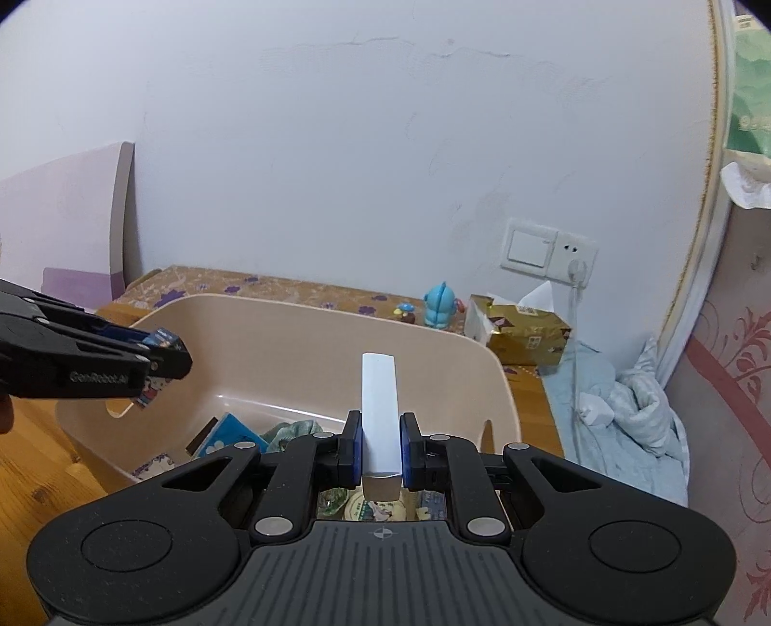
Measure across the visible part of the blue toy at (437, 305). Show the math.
True span ≈ 4.6 cm
Opposite edges: (425, 305), (455, 305)
Span in pixels = 455 - 425 = 30 px
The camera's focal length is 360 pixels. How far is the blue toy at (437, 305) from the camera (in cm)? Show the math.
Depth = focal length × true span / span in pixels = 360 × 4.6 / 30 = 55.2 cm
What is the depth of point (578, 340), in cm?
63.9
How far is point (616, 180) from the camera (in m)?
0.484
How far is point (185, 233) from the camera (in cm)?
65.8
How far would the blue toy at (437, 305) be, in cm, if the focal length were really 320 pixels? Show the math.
Depth = focal length × true span / span in pixels = 320 × 4.6 / 30 = 49.1 cm
